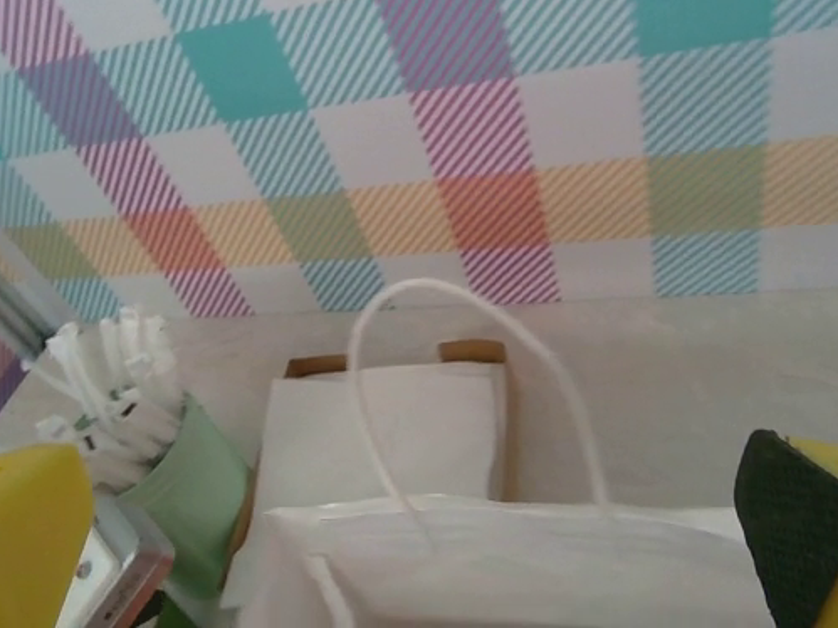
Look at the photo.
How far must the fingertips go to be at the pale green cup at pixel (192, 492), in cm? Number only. 43.8
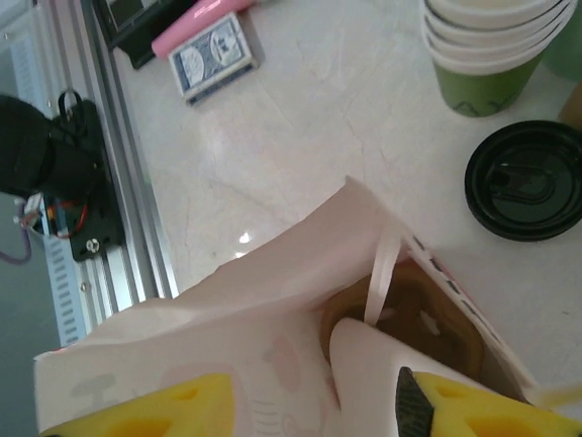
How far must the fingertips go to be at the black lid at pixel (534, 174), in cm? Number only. 28.6
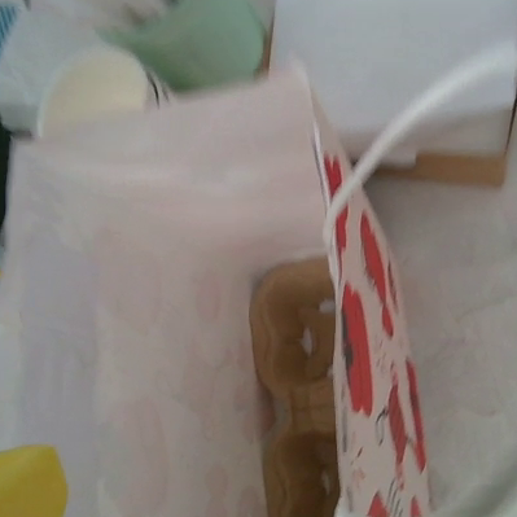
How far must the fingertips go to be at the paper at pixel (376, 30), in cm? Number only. 40.5
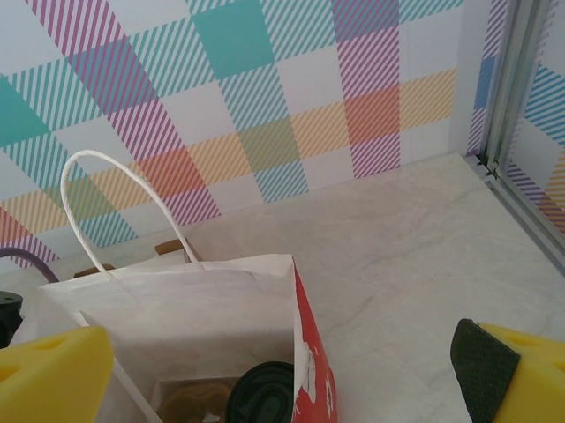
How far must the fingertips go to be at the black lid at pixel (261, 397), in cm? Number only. 25.3
